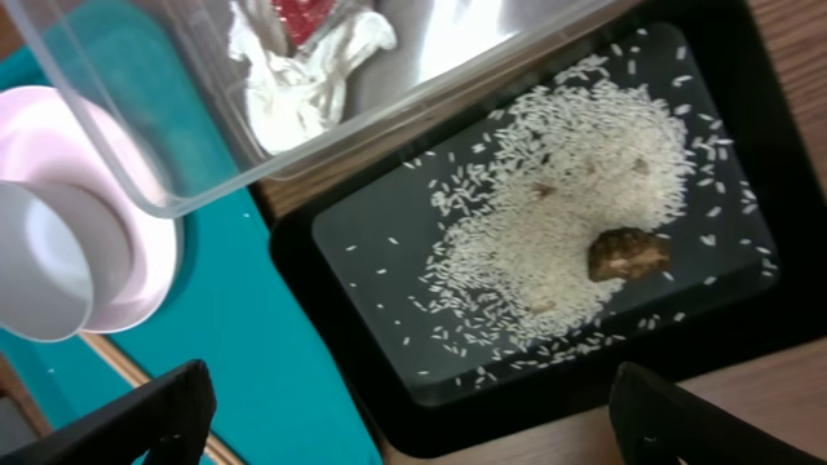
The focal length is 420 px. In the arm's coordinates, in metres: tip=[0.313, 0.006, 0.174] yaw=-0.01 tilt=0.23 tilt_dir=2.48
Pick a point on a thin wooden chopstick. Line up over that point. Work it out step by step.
Thin wooden chopstick: pixel (107, 350)
Going straight down, the gripper lands at: (463, 206)
Error right in the image: about -0.299 m
Error up in the image: about -0.143 m
Image right, in the arm's axes = (cos(yaw), sin(yaw)) = (cos(-0.01), sin(-0.01)) = (1.000, -0.010)
Image up, in the arm's axes = (-sin(yaw), cos(yaw)) = (0.010, 1.000)
Move = error right * image right + error up * image up = -0.299 * (1.000, -0.010) + (-0.143) * (0.010, 1.000) = (-0.300, -0.140) m
New position = tip + move = (0.313, 0.006) + (-0.300, -0.140) = (0.013, -0.134) m
Length of the move = sqrt((-0.300)^2 + (-0.140)^2) = 0.331 m
Lined up before moving (within 0.02 m)? 0.331 >= 0.02, so no
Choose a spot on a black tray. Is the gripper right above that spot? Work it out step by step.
Black tray: pixel (434, 421)
Going straight down, the gripper lands at: (463, 206)
Error right in the image: about -0.013 m
Error up in the image: about -0.161 m
Image right, in the arm's axes = (cos(yaw), sin(yaw)) = (cos(-0.01), sin(-0.01)) = (1.000, -0.010)
Image up, in the arm's axes = (-sin(yaw), cos(yaw)) = (0.010, 1.000)
Move = error right * image right + error up * image up = -0.013 * (1.000, -0.010) + (-0.161) * (0.010, 1.000) = (-0.015, -0.161) m
New position = tip + move = (0.313, 0.006) + (-0.015, -0.161) = (0.298, -0.155) m
Length of the move = sqrt((-0.015)^2 + (-0.161)^2) = 0.162 m
Lined up (within 0.02 m)? 0.162 >= 0.02, so no
